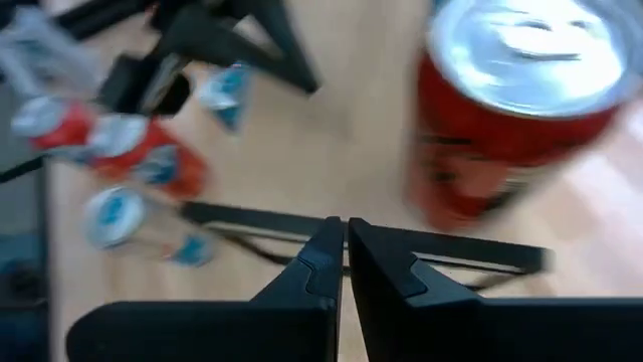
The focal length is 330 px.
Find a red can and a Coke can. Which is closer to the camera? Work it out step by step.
Red can: at (52, 120), depth ≈ 34.0 cm
Coke can: at (137, 150), depth ≈ 30.6 cm
Depths: 30.6 < 34.0
Answer: Coke can
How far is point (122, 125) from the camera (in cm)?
31.3
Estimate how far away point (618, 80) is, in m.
0.085
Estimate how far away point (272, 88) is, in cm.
26.2
